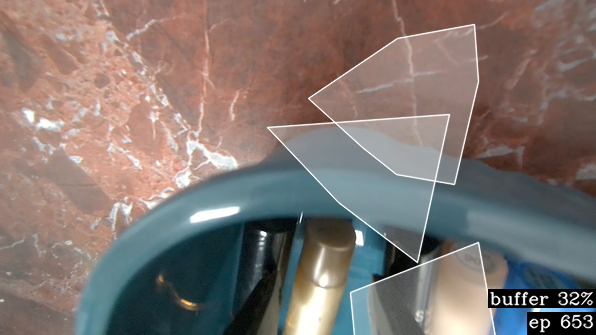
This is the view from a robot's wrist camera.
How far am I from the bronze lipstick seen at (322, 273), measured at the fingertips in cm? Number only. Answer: 0.6
